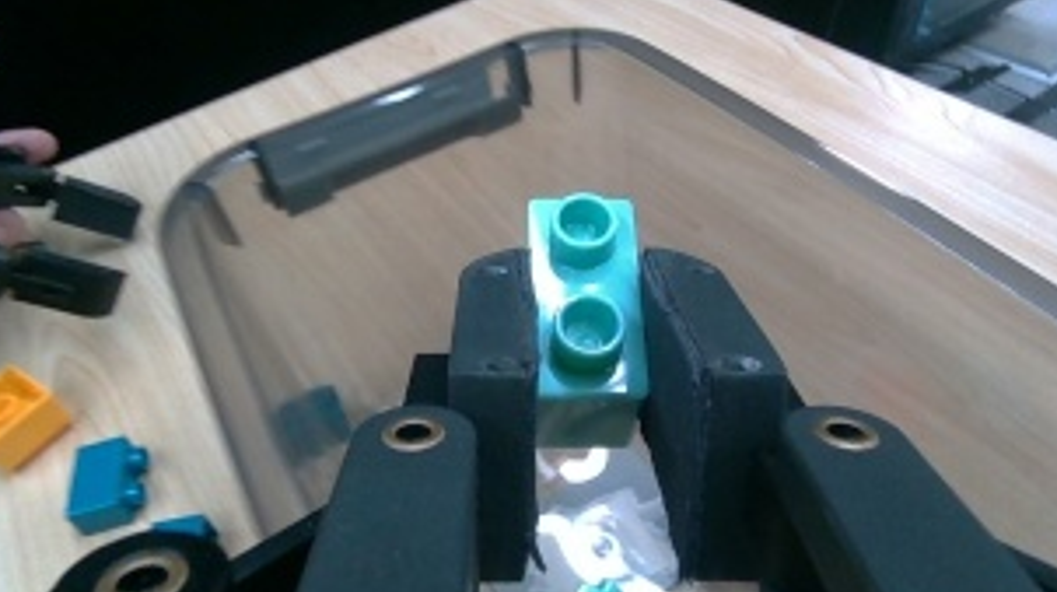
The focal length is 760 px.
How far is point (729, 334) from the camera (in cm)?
8.3
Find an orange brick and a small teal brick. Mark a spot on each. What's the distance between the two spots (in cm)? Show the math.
Orange brick: at (8, 418), depth ≈ 30.6 cm
Small teal brick: at (106, 506), depth ≈ 27.8 cm
Difference across the image ≈ 6.2 cm
Depth difference = 30.6 − 27.8 = 2.8 cm
Total distance = √(difference across the image² + depth difference²) = √(6.2² + 2.8²) = 6.8 cm
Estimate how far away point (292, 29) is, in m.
1.099
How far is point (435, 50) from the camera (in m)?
0.530
